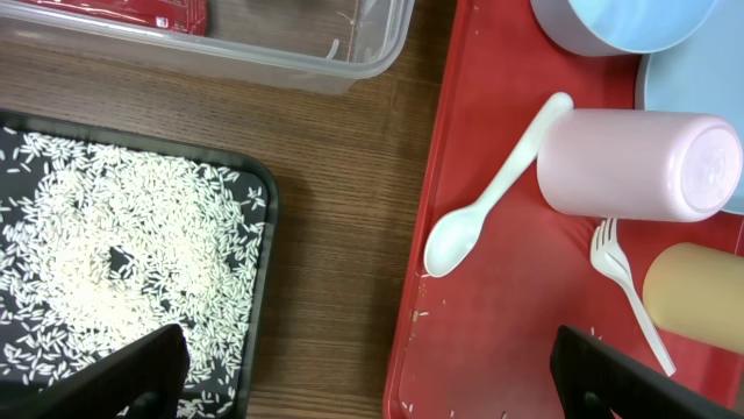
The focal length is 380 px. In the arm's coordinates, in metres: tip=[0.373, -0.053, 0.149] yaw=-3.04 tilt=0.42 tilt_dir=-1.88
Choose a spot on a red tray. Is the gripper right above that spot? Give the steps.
Red tray: at (469, 371)
Going straight down, the gripper lands at: (327, 243)
Gap right in the picture ≈ 0.105 m
Gap up in the picture ≈ -0.098 m
Picture right, in the arm's axes = (cos(yaw), sin(yaw)) = (cos(-3.04), sin(-3.04)) = (-0.995, -0.101)
Picture up, in the arm's axes = (-sin(yaw), cos(yaw)) = (0.101, -0.995)
Move = gap right · picture right + gap up · picture up = 0.105 · (-0.995, -0.101) + (-0.098) · (0.101, -0.995) = (-0.114, 0.087) m
Goal = tip + move = (0.373, -0.053) + (-0.114, 0.087) = (0.259, 0.034) m
Distance to move = √((-0.114)² + 0.087²) = 0.143 m
Lined up (within 0.02 m)? 0.143 ≥ 0.02, so no
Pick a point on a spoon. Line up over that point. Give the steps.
Spoon: at (456, 232)
Going straight down, the gripper lands at: (327, 243)
Gap right in the picture ≈ 0.088 m
Gap up in the picture ≈ 0.008 m
Picture right, in the arm's axes = (cos(yaw), sin(yaw)) = (cos(-3.04), sin(-3.04)) = (-0.995, -0.101)
Picture up, in the arm's axes = (-sin(yaw), cos(yaw)) = (0.101, -0.995)
Move = gap right · picture right + gap up · picture up = 0.088 · (-0.995, -0.101) + 0.008 · (0.101, -0.995) = (-0.087, -0.017) m
Goal = tip + move = (0.373, -0.053) + (-0.087, -0.017) = (0.286, -0.070) m
Distance to move = √((-0.087)² + (-0.017)²) = 0.089 m
Lined up before the move (within 0.02 m)? 0.089 ≥ 0.02, so no
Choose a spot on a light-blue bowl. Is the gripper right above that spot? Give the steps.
Light-blue bowl: at (691, 75)
Going straight down, the gripper lands at: (327, 243)
Gap right in the picture ≈ 0.276 m
Gap up in the picture ≈ 0.127 m
Picture right, in the arm's axes = (cos(yaw), sin(yaw)) = (cos(-3.04), sin(-3.04)) = (-0.995, -0.101)
Picture up, in the arm's axes = (-sin(yaw), cos(yaw)) = (0.101, -0.995)
Move = gap right · picture right + gap up · picture up = 0.276 · (-0.995, -0.101) + 0.127 · (0.101, -0.995) = (-0.262, -0.154) m
Goal = tip + move = (0.373, -0.053) + (-0.262, -0.154) = (0.111, -0.207) m
Distance to move = √((-0.262)² + (-0.154)²) = 0.304 m
Lined up (within 0.02 m)? 0.304 ≥ 0.02, so no
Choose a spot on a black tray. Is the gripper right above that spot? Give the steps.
Black tray: at (19, 121)
Going straight down, the gripper lands at: (327, 243)
Gap right in the picture ≈ -0.174 m
Gap up in the picture ≈ 0.074 m
Picture right, in the arm's axes = (cos(yaw), sin(yaw)) = (cos(-3.04), sin(-3.04)) = (-0.995, -0.101)
Picture up, in the arm's axes = (-sin(yaw), cos(yaw)) = (0.101, -0.995)
Move = gap right · picture right + gap up · picture up = -0.174 · (-0.995, -0.101) + 0.074 · (0.101, -0.995) = (0.181, -0.056) m
Goal = tip + move = (0.373, -0.053) + (0.181, -0.056) = (0.554, -0.109) m
Distance to move = √(0.181² + (-0.056)²) = 0.189 m
Lined up (within 0.02 m)? 0.189 ≥ 0.02, so no
